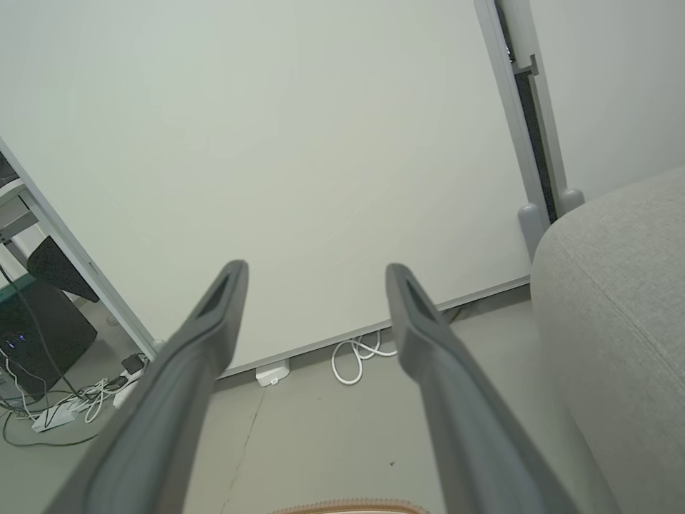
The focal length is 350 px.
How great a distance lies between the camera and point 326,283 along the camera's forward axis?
815 mm

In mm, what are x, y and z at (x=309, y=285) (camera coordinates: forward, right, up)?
(817, -80, -66)

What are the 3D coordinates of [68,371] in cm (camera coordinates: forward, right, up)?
(173.6, -146.0, -61.2)

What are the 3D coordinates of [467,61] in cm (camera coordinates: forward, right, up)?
(59.8, 21.0, 33.1)

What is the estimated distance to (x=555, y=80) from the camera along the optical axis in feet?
1.980

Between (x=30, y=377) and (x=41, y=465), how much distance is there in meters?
0.621

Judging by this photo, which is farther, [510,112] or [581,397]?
[510,112]

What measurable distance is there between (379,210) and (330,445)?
0.490 meters

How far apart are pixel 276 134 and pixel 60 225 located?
57.6 cm

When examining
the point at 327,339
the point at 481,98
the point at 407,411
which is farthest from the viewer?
the point at 327,339

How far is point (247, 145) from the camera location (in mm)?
675

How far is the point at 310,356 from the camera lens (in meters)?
0.995

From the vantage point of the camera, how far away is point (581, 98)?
0.615 meters

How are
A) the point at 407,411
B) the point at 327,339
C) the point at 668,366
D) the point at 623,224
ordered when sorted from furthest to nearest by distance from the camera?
the point at 327,339
the point at 407,411
the point at 623,224
the point at 668,366

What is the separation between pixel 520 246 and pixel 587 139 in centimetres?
23.0

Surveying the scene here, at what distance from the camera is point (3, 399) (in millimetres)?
1443

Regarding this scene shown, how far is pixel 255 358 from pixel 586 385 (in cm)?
76.9

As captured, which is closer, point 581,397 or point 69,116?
point 581,397

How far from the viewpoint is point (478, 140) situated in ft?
2.153

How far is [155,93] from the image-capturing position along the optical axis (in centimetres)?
63.5

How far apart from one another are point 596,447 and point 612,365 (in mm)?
131

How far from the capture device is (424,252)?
765mm

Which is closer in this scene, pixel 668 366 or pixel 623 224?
pixel 668 366
